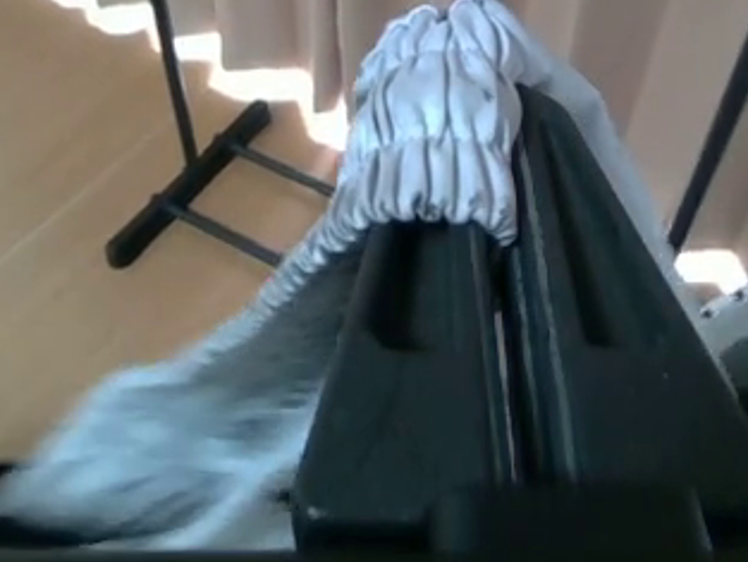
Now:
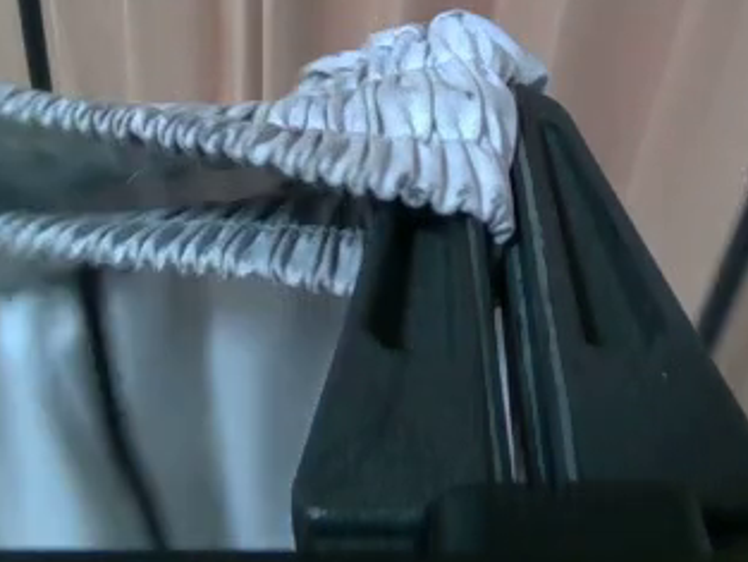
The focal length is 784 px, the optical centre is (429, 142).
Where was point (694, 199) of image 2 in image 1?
out of view
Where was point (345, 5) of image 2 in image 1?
out of view
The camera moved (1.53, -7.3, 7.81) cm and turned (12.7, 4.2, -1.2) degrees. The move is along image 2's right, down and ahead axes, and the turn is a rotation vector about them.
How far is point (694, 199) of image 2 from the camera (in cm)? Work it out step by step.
Same point in image 1: out of view, so can't triangulate
Depth by eye ≈ 86.3 cm
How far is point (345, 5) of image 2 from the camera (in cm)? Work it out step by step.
Same point in image 1: out of view, so can't triangulate
Depth by eye ≈ 90.5 cm
